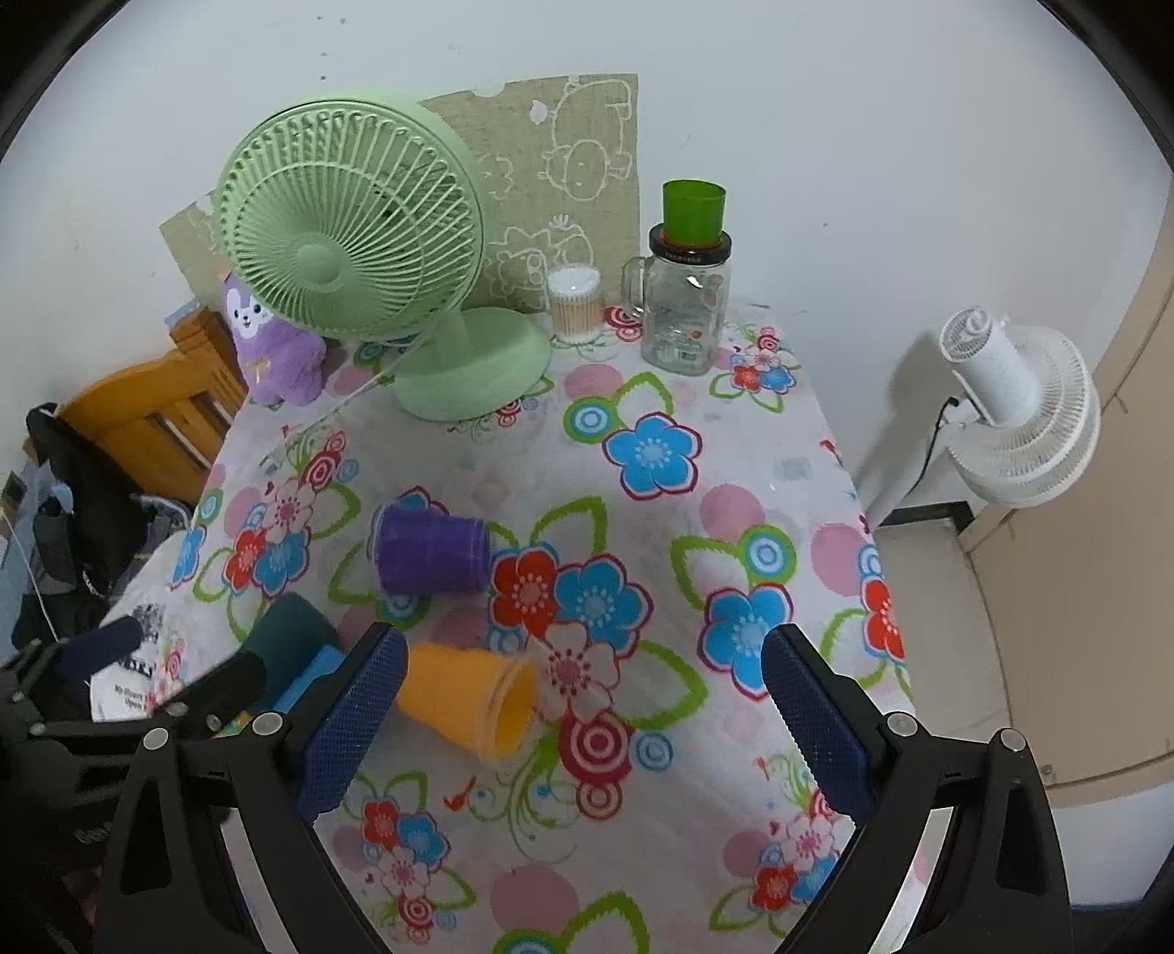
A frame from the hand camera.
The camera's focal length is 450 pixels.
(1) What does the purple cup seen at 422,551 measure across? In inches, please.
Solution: 2.3 in
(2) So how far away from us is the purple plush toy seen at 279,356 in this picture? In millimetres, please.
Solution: 414 mm
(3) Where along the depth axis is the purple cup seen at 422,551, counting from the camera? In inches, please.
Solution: 11.3 in
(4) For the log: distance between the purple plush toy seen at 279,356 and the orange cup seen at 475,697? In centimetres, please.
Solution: 44.2 cm
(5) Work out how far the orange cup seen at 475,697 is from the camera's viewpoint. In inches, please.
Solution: 8.8 in
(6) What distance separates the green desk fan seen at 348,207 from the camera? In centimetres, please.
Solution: 19.9 cm
